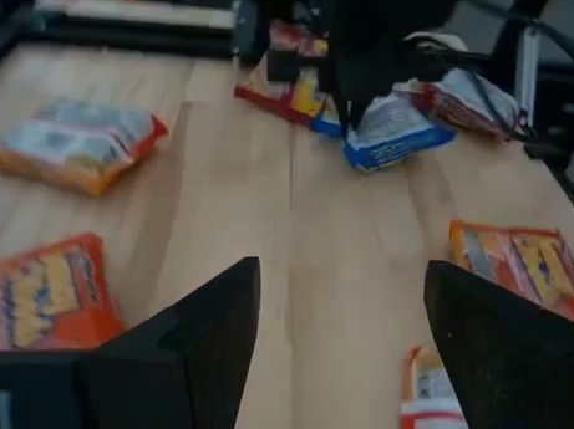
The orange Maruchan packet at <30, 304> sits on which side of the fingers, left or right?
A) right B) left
B)
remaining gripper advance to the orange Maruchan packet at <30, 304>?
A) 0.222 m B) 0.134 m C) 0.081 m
B)
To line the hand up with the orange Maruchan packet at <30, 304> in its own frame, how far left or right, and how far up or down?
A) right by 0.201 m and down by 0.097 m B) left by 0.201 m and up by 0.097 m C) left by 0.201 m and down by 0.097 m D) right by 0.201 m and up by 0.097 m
C)
